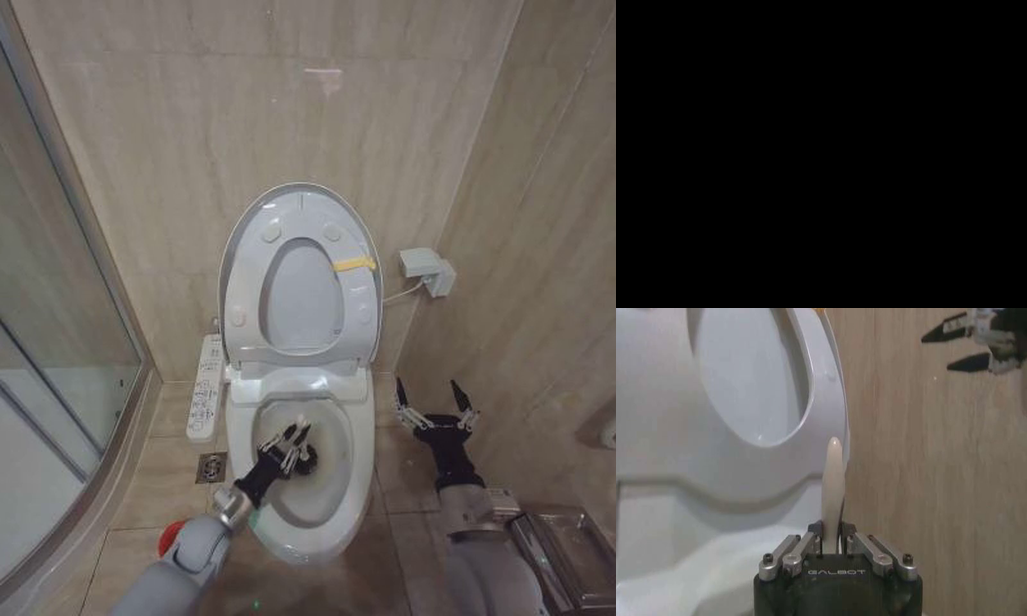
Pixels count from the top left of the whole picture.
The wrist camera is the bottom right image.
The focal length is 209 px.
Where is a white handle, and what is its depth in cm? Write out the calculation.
Pixel: (834, 475)
Edge pixels: (821, 495), (844, 495)
Apparent size = 844 - 821 = 23 px
Physical size ≈ 2.1 cm
Distance = focal length · physical size / apparent size = 209 · 2.1 / 23 = 19.1 cm
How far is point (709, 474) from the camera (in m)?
0.27
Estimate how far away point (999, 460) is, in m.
0.50
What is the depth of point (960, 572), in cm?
56.1
